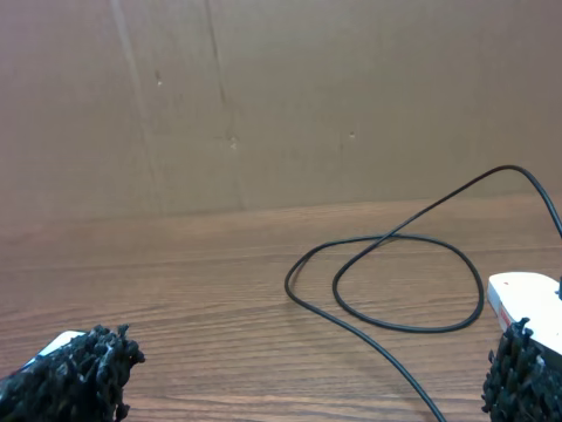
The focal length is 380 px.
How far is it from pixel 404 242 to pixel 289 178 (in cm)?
22.0

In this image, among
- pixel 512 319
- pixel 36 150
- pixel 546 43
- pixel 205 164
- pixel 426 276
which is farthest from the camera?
pixel 36 150

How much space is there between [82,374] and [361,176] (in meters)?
0.547

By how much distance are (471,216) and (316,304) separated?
0.889 feet

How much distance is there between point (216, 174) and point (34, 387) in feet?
1.901

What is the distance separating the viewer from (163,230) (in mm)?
630

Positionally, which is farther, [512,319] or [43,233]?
[43,233]

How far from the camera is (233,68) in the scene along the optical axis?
563 millimetres

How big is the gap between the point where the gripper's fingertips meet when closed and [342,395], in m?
0.230

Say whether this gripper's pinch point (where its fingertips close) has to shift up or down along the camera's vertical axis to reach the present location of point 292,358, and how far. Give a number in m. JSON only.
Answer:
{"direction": "down", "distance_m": 0.096}

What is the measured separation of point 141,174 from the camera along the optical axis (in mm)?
660

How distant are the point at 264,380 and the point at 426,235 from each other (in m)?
0.287

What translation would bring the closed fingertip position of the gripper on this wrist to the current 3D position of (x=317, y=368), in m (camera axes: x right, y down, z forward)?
(0.024, 0.100, 0.227)

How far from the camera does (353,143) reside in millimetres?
574

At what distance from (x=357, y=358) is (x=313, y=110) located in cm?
36.8

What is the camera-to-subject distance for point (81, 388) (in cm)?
8.0

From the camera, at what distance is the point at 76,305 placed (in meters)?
0.474

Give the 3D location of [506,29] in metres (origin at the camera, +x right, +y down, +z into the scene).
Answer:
(0.301, -0.242, 0.478)

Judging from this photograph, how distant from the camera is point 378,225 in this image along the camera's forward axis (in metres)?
0.527

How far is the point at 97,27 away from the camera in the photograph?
0.574m

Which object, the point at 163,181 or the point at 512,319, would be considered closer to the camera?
the point at 512,319

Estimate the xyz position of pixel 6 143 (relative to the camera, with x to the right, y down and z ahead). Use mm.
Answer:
(-465, -115, 682)

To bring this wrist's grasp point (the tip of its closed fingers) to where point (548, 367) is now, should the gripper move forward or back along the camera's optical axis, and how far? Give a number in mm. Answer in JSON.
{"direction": "back", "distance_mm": 24}

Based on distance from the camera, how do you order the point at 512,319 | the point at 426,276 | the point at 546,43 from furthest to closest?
the point at 546,43
the point at 426,276
the point at 512,319

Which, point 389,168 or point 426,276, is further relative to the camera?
point 389,168

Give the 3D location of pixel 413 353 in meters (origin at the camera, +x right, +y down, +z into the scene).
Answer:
(0.114, 0.122, 0.316)

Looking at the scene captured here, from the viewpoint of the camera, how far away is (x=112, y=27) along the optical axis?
1.872 feet
